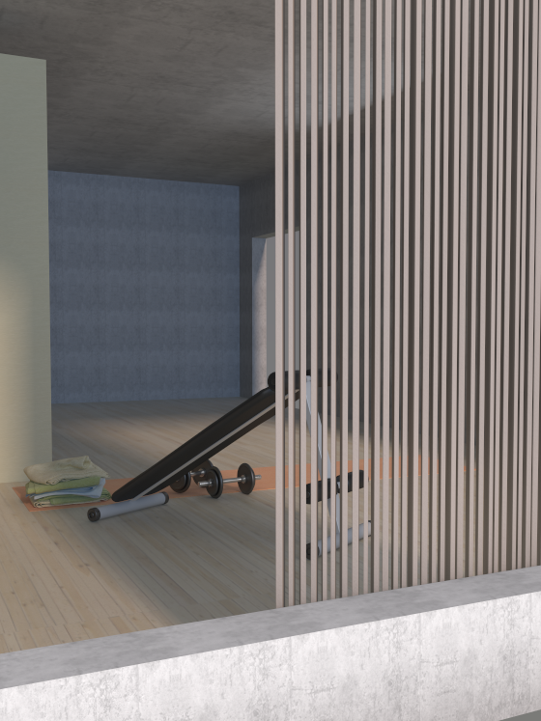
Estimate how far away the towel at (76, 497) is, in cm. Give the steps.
Endpoints: (31, 502), (111, 494)
True size: about 43.1 cm
Size in the image = sqrt((111 - 31)^2 + (502 - 494)^2) = 80 px
Focal length: about 860 px
Distance = focal length * true size / size in the image = 860 * 43.1 / 80 = 463.3 cm
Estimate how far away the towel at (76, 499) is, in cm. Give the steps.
Endpoints: (32, 503), (110, 495)
True size: about 42.1 cm
Size in the image = sqrt((110 - 32)^2 + (503 - 495)^2) = 78 px
Distance = focal length * true size / size in the image = 860 * 42.1 / 78 = 464.2 cm
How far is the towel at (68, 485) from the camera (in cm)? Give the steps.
Endpoints: (25, 488), (99, 482)
True size: about 39.5 cm
Size in the image = sqrt((99 - 25)^2 + (488 - 482)^2) = 74 px
Distance = focal length * true size / size in the image = 860 * 39.5 / 74 = 459.1 cm
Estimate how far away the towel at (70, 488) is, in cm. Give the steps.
Endpoints: (25, 489), (102, 483)
True size: about 41.2 cm
Size in the image = sqrt((102 - 25)^2 + (489 - 483)^2) = 77 px
Distance = focal length * true size / size in the image = 860 * 41.2 / 77 = 460.2 cm
